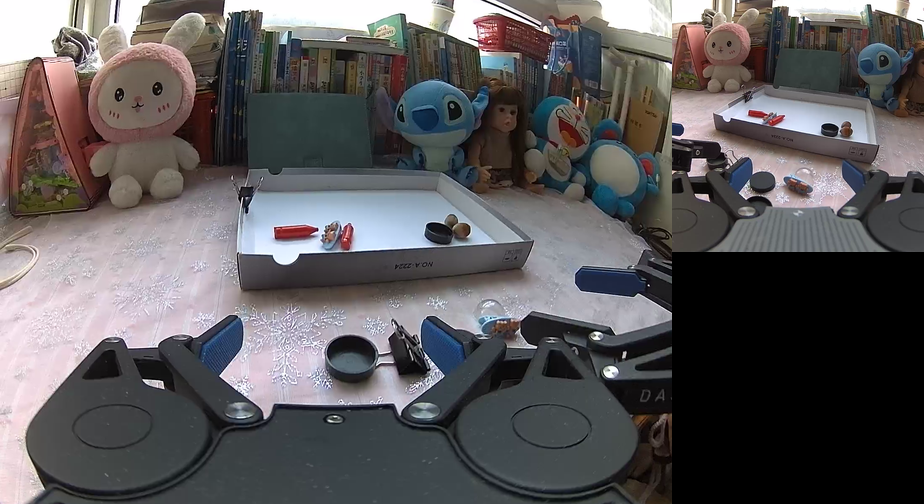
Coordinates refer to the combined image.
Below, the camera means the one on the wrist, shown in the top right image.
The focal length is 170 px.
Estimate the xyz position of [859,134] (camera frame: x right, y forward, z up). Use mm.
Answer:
(121, 334, -18)

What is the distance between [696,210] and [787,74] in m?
0.55

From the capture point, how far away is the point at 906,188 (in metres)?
0.07

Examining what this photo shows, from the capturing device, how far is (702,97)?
47.8 centimetres

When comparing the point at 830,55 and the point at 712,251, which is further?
the point at 830,55

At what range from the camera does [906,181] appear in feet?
0.25

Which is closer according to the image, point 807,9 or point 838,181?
point 838,181

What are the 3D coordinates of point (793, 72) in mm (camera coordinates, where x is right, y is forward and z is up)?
(-16, 561, 177)

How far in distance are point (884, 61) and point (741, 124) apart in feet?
1.25

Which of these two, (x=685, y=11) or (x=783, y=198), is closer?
(x=783, y=198)

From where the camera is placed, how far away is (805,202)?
0.20 m

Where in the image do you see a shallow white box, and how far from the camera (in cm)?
(800, 144), 27.9 cm

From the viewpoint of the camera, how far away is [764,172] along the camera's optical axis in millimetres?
228

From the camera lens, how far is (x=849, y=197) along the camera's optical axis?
0.663 feet

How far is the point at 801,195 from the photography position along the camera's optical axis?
20.5 centimetres

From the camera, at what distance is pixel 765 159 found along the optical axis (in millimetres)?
262

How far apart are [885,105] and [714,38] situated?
56.1cm

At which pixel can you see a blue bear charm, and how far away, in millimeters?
[798,185], 207 millimeters

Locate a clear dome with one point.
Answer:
(804, 172)

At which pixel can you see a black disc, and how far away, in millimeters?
[763,182], 213 millimeters

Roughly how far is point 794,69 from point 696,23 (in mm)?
542
